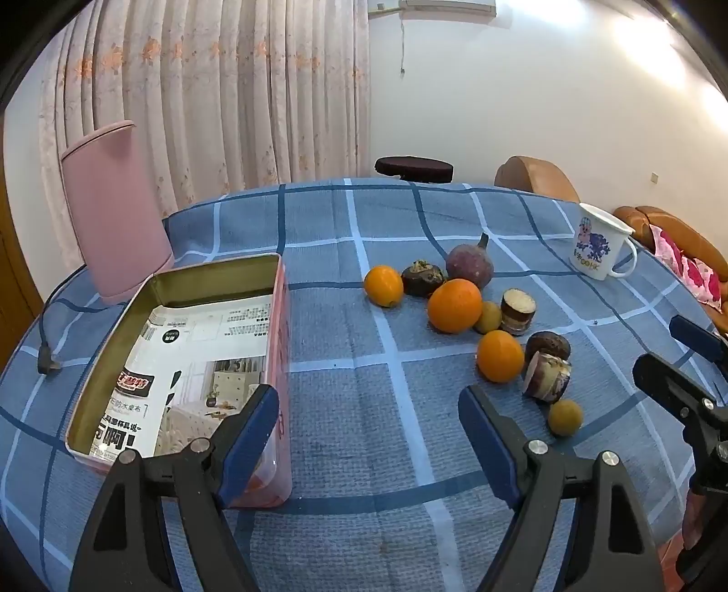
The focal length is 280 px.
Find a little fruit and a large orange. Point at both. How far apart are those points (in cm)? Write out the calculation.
Little fruit: pixel (382, 282), depth: about 24.9 cm
Large orange: pixel (456, 303), depth: about 21.2 cm
Difference across the image: about 5.9 cm
Depth difference = 24.9 - 21.2 = 3.7 cm
Total distance = sqrt(difference across the image^2 + depth difference^2) = sqrt(5.9^2 + 3.7^2) = 7.0 cm
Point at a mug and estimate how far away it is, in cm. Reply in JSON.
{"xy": [600, 235], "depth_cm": 28.4}
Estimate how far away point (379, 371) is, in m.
0.199
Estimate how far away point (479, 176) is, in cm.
219.2
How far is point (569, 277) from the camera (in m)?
0.318
